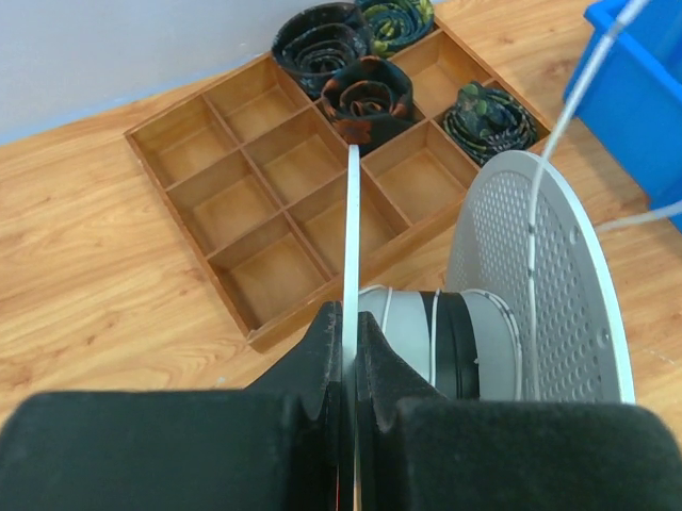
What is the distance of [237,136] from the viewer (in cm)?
51.1

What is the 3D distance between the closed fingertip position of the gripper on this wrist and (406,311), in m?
0.029

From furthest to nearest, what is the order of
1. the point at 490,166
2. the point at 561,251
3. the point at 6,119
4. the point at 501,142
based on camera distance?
the point at 6,119 → the point at 501,142 → the point at 490,166 → the point at 561,251

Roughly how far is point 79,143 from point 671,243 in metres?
0.635

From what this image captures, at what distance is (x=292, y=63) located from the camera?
0.486 meters

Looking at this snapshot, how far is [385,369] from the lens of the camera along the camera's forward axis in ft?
0.299

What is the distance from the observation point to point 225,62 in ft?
1.804

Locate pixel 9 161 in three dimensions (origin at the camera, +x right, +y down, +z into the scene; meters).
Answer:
(-0.377, -0.107, 0.527)

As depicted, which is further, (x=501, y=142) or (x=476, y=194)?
(x=501, y=142)

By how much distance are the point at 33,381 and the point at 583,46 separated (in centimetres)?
68.1

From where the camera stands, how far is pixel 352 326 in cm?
11.6

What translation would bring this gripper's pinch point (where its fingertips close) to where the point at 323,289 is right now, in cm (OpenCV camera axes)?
(-1.8, 0.8, 24.0)

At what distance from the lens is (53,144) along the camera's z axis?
1.742 ft

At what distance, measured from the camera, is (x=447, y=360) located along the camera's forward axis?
0.157 metres

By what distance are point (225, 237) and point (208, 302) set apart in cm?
6.7

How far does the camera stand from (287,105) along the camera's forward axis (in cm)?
52.0

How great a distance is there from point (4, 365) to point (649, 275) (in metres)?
0.613

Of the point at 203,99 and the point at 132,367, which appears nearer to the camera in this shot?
the point at 132,367

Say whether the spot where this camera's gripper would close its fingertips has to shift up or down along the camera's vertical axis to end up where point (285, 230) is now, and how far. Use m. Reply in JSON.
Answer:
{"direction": "up", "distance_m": 0.044}

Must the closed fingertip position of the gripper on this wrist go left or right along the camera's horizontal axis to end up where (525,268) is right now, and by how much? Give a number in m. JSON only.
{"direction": "right", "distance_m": 0.059}

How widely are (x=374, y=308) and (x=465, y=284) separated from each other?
59 millimetres

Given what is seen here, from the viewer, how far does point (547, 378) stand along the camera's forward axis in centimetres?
13.5

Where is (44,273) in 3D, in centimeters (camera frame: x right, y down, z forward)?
(-30.1, 1.8, 47.0)

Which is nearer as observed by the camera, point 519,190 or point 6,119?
point 519,190

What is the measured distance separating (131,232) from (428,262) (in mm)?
305

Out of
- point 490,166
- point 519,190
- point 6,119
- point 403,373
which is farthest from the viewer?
point 6,119

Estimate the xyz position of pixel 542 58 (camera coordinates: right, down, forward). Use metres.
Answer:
(0.234, -0.229, 0.525)
